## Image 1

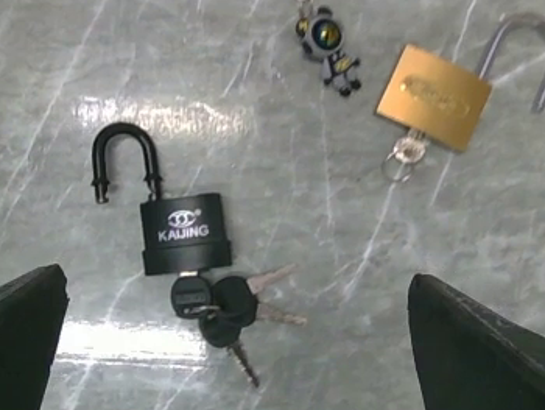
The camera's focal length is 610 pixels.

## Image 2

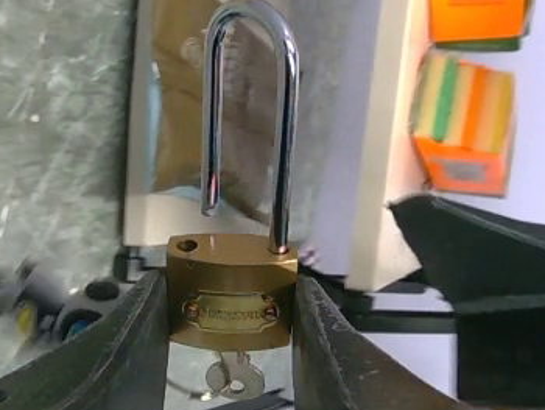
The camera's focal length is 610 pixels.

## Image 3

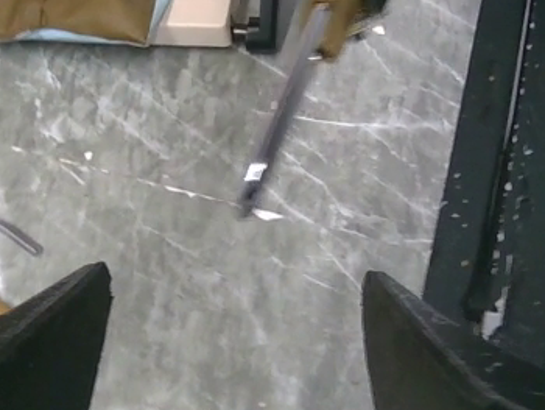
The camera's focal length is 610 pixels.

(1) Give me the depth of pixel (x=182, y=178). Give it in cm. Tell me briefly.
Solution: 44 centimetres.
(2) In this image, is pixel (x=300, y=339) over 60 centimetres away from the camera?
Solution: no
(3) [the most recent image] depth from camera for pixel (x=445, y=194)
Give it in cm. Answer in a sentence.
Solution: I'd estimate 44 centimetres.
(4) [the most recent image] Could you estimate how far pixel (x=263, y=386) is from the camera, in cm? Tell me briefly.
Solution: Approximately 38 centimetres.
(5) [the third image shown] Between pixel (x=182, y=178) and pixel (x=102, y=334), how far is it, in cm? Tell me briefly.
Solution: 30 centimetres or so.
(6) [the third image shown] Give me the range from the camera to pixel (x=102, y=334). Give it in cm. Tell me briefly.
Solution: Roughly 14 centimetres.
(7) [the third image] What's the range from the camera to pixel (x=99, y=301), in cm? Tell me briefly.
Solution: 14 centimetres from the camera.
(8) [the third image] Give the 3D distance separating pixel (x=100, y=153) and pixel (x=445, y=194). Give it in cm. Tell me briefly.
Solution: Roughly 25 centimetres in a straight line.
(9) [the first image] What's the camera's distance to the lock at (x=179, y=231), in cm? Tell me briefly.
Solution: Close to 38 centimetres.
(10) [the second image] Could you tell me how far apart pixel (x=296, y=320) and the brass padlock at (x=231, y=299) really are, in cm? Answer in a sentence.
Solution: It's about 3 centimetres.
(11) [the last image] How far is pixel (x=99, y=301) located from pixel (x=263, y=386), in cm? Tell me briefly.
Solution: 26 centimetres or so.
